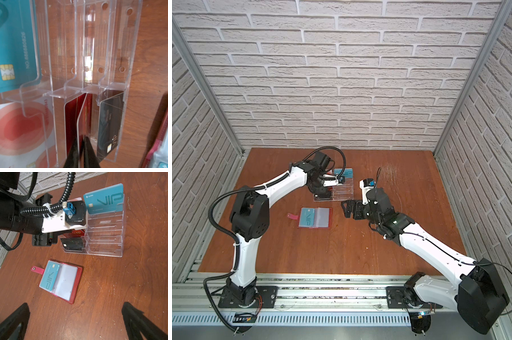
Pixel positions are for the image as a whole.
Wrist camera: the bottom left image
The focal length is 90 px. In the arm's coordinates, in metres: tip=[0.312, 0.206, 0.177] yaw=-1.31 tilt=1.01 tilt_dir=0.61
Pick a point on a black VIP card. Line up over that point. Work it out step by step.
Black VIP card: at (72, 243)
Where the gripper would land: (107, 304)
Error right in the picture ≈ -0.081 m
Error up in the picture ≈ 0.170 m
Picture right, in the arm's axes = (cos(yaw), sin(yaw)) = (cos(-1.31), sin(-1.31)) = (0.258, -0.966)
Picture up, in the arm's axes = (-sin(yaw), cos(yaw)) = (0.966, 0.258)
Move = error right × picture right + error up × picture up = -0.081 × (0.258, -0.966) + 0.170 × (0.966, 0.258) = (0.143, 0.122) m
Target = tip + move = (0.312, 0.206) + (0.143, 0.122) = (0.455, 0.328) m
Length of the move = √(0.143² + 0.122²) = 0.188 m
Lined up already (within 0.02 m)? 0.188 ≥ 0.02, so no
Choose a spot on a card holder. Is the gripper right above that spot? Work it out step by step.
Card holder: at (74, 287)
Where the gripper would land: (107, 304)
Error right in the picture ≈ -0.090 m
Error up in the picture ≈ 0.045 m
Picture right, in the arm's axes = (cos(yaw), sin(yaw)) = (cos(-1.31), sin(-1.31)) = (0.258, -0.966)
Picture up, in the arm's axes = (-sin(yaw), cos(yaw)) = (0.966, 0.258)
Move = error right × picture right + error up × picture up = -0.090 × (0.258, -0.966) + 0.045 × (0.966, 0.258) = (0.020, 0.099) m
Target = tip + move = (0.312, 0.206) + (0.020, 0.099) = (0.332, 0.305) m
Length of the move = √(0.020² + 0.099²) = 0.101 m
Lined up (within 0.02 m)? 0.101 ≥ 0.02, so no
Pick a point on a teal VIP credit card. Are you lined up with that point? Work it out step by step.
Teal VIP credit card: at (49, 277)
Where the gripper would land: (107, 304)
Error right in the picture ≈ -0.182 m
Error up in the picture ≈ 0.080 m
Picture right, in the arm's axes = (cos(yaw), sin(yaw)) = (cos(-1.31), sin(-1.31)) = (0.258, -0.966)
Picture up, in the arm's axes = (-sin(yaw), cos(yaw)) = (0.966, 0.258)
Move = error right × picture right + error up × picture up = -0.182 × (0.258, -0.966) + 0.080 × (0.966, 0.258) = (0.030, 0.196) m
Target = tip + move = (0.312, 0.206) + (0.030, 0.196) = (0.342, 0.402) m
Length of the move = √(0.030² + 0.196²) = 0.198 m
Lined up (within 0.02 m)? 0.198 ≥ 0.02, so no
